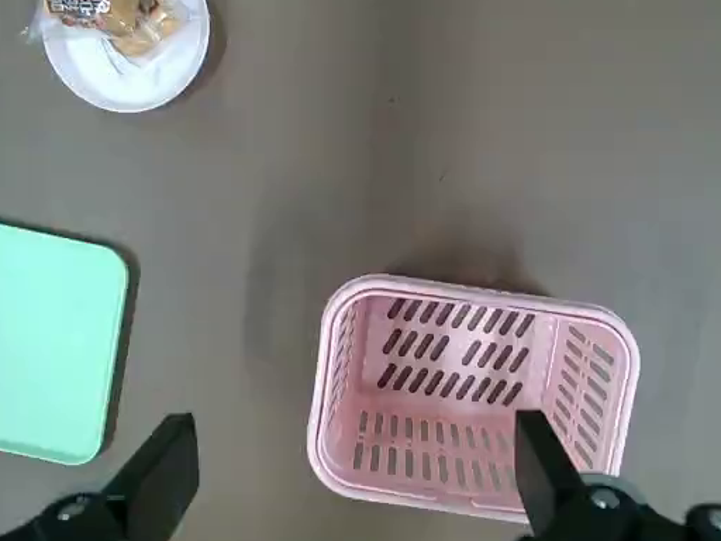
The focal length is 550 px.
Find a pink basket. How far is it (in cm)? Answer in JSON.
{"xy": [427, 365], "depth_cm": 62.4}
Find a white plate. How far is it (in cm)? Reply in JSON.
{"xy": [83, 62], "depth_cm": 60.0}
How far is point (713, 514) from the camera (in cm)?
9.1
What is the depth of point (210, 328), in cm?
62.9
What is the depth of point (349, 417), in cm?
58.0
